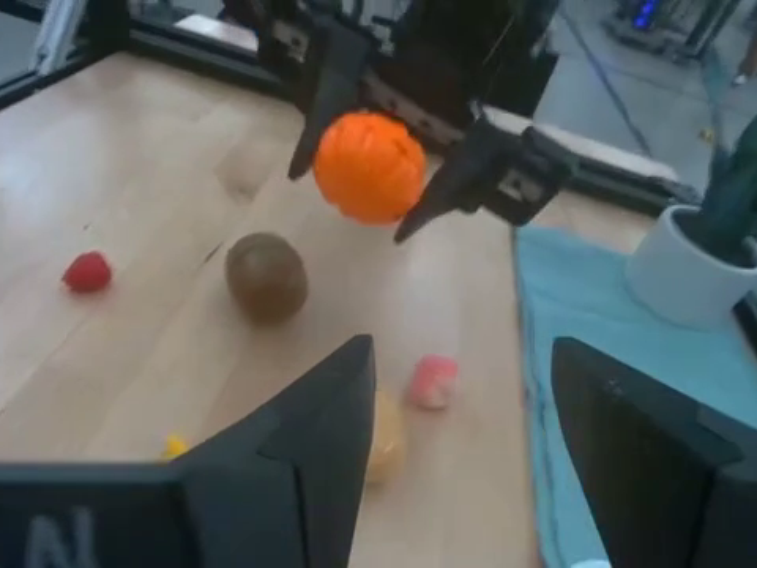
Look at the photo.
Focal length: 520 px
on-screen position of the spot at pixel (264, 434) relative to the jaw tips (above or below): below
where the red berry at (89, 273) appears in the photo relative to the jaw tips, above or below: above
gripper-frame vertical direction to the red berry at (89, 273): down
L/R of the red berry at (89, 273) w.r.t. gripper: left
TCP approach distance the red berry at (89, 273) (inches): 8.0
